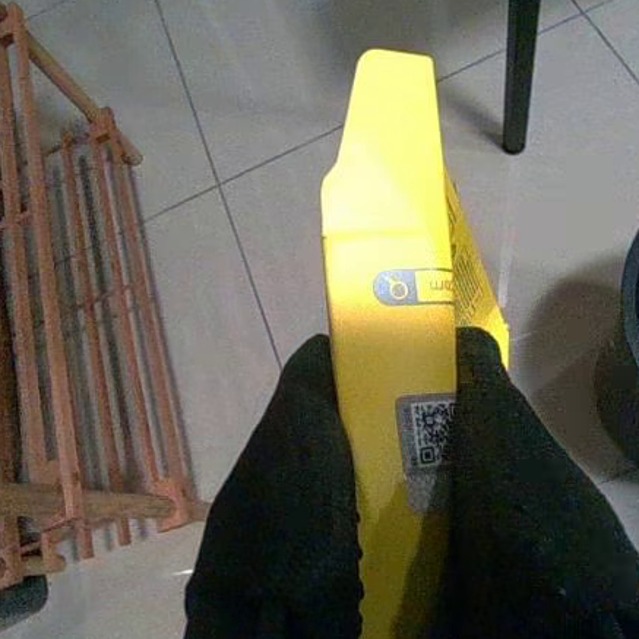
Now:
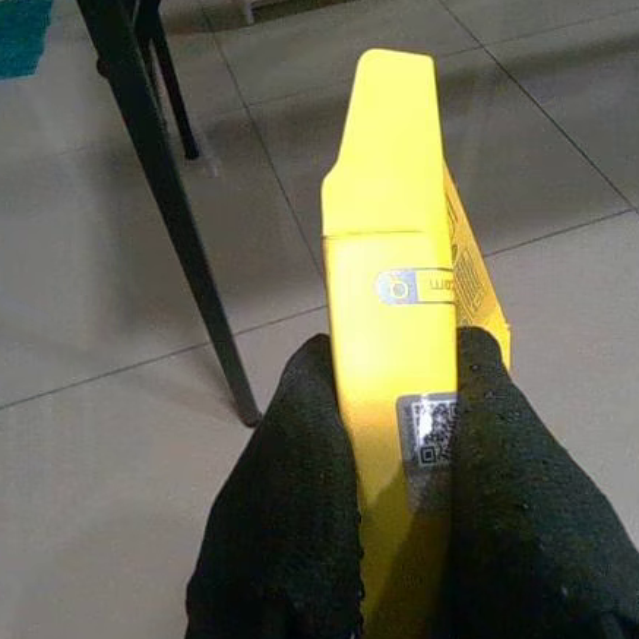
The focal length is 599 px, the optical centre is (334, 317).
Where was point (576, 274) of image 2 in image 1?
out of view
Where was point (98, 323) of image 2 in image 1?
[323, 75]
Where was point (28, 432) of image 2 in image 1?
[281, 190]
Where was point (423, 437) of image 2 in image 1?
moved
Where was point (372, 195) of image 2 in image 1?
moved
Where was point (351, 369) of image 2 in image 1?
moved
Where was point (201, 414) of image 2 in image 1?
[461, 148]
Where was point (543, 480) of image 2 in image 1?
on the gripper
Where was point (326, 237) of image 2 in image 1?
moved
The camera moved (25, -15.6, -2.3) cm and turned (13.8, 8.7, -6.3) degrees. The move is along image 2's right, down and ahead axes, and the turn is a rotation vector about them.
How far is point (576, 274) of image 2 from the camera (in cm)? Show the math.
Match in image 1: out of view, so can't triangulate
Estimated depth ~ 97.2 cm
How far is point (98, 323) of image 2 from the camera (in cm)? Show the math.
Match in image 1: (323, 75)
Lens distortion: small
With the camera's turn undone = (323, 75) rotated by (-13.8, -8.7, 6.3) degrees = (252, 224)
Shift in x = 252 - 98 = 154 px
Pixels from centre = 252 - 334 = -82 px
Depth = (focal length * move right - pixels from centre * move ahead) / shift = (599 * 25 - (-82) * (-2.3)) / 154 = (14975 - 188.6) / 154 = 14786.4 / 154 = 96.0 cm
